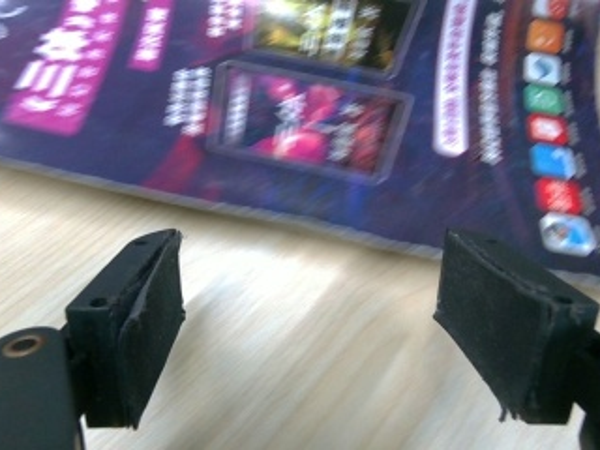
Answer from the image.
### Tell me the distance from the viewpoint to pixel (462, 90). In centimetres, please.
15.3cm

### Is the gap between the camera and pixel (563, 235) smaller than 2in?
no

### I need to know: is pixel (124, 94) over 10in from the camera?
no

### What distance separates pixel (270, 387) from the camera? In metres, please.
0.107m

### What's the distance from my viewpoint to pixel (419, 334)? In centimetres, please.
11.7cm

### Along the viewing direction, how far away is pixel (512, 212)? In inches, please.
5.2in

